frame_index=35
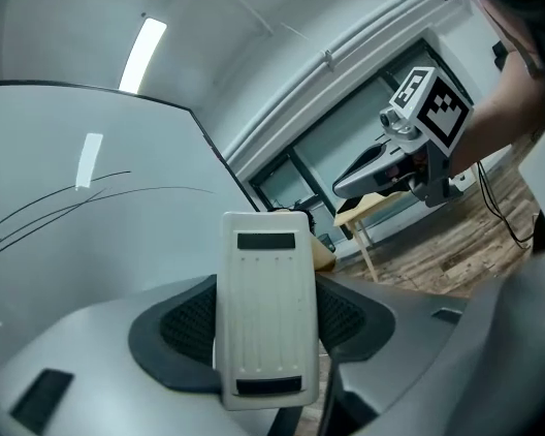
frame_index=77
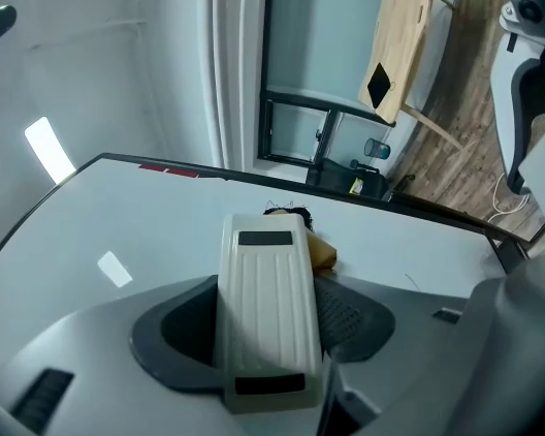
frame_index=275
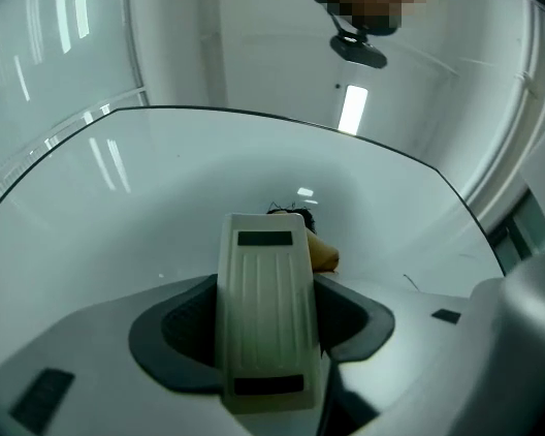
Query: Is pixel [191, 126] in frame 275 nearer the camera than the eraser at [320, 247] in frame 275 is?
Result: nope
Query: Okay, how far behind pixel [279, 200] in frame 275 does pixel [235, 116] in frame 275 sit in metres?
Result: 0.133
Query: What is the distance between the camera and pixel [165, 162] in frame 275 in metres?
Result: 0.174
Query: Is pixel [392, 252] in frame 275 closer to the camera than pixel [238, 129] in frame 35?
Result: yep
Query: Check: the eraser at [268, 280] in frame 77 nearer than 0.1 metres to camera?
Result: yep
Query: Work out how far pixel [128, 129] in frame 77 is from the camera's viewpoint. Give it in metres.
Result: 1.259
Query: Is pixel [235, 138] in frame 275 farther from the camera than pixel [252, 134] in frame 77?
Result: nope
